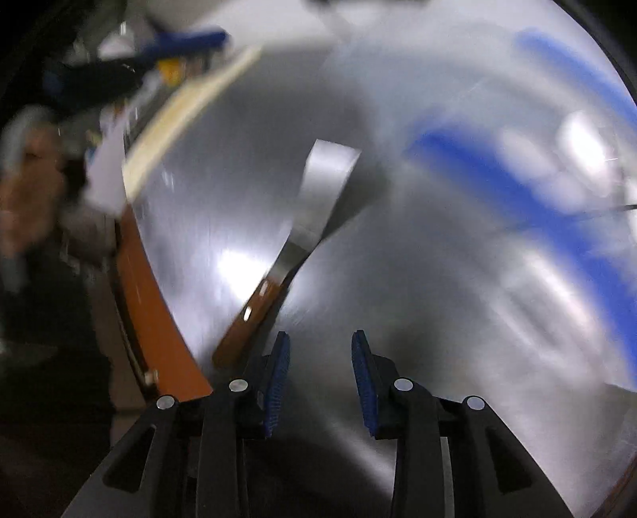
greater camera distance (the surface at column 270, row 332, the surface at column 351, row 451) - The surface at column 270, row 332.
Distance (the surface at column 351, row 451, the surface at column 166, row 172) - 0.481 m.
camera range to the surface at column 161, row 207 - 0.329 m.
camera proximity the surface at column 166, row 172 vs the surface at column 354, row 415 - The surface at column 354, row 415.
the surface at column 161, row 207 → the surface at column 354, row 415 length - 0.390 m.
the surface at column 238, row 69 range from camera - 0.362 m.
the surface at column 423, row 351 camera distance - 0.150 m.
